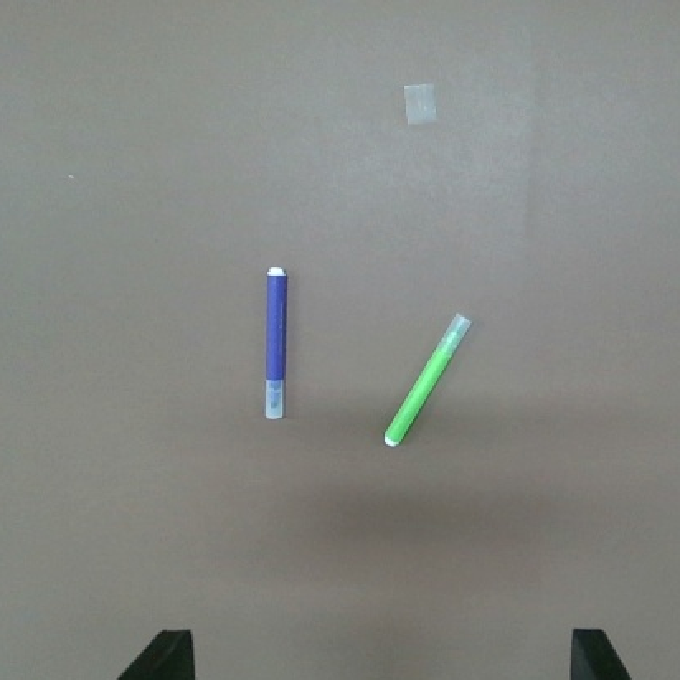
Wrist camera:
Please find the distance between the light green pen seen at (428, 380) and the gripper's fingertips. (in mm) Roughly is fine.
402 millimetres
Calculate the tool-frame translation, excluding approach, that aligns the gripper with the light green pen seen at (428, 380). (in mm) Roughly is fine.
right: 13 millimetres / up: 47 millimetres
